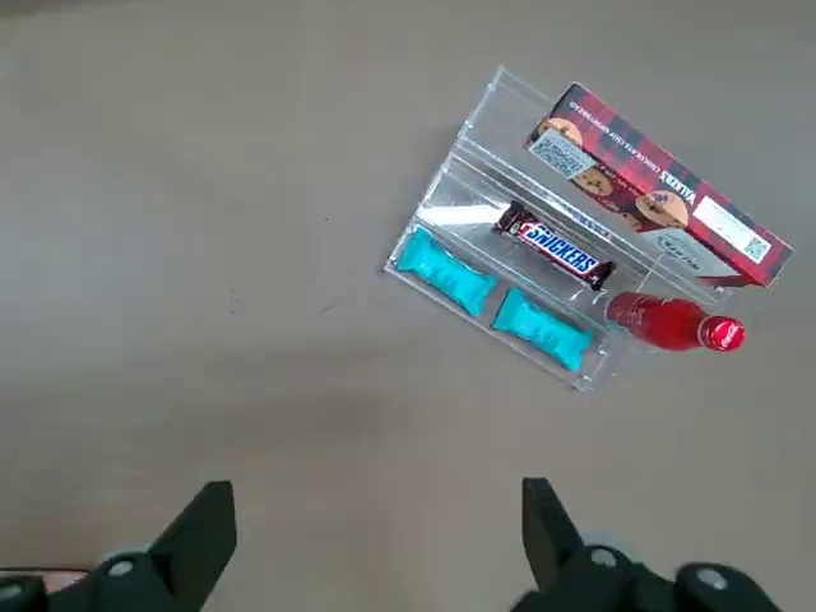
Question: Please say whether the bottle lies to the right of the robot's hand. Return a boolean.
Answer: true

Question: How far is the bottle from me, looking through this camera? Report lengths in millimetres.
Answer: 442

